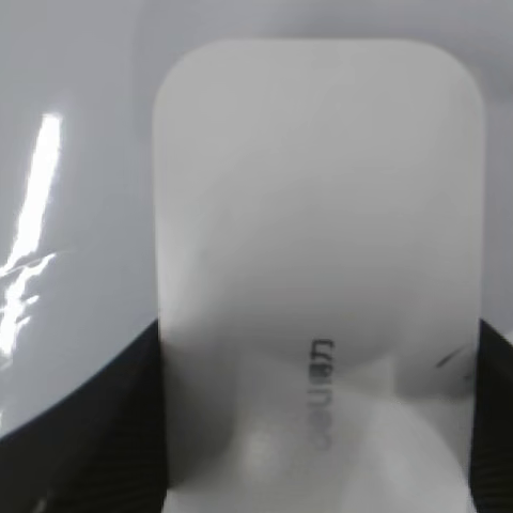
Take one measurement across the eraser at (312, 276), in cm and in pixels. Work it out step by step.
True size ~ 6.1 cm
Edge pixels: (157, 276), (481, 276)
Size in pixels = 481 - 157 = 324 px
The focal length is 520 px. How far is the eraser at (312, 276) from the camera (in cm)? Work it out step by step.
Depth = focal length * true size / size in pixels = 520 * 6.1 / 324 = 9.8 cm
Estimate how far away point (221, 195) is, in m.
0.10
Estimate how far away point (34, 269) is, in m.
0.14
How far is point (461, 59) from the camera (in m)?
0.12
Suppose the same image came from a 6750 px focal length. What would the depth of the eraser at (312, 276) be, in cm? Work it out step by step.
Depth = focal length * true size / size in pixels = 6750 * 6.1 / 324 = 127.1 cm
